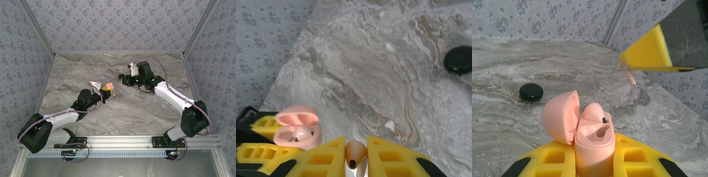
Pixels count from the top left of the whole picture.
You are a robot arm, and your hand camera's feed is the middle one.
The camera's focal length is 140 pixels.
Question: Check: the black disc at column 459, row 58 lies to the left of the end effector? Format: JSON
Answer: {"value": false}

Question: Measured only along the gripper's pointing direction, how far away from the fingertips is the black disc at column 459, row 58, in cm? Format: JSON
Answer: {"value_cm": 16.1}

